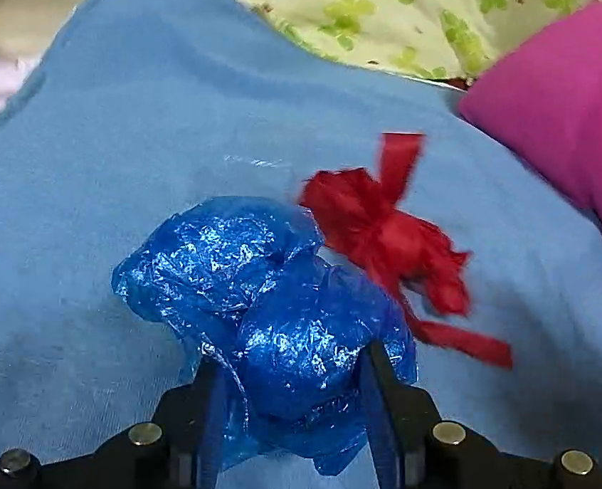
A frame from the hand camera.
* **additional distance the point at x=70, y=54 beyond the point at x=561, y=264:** 12 cm
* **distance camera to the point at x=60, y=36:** 46 cm
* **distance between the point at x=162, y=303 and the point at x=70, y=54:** 47 cm
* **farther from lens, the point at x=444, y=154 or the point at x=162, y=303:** the point at x=444, y=154
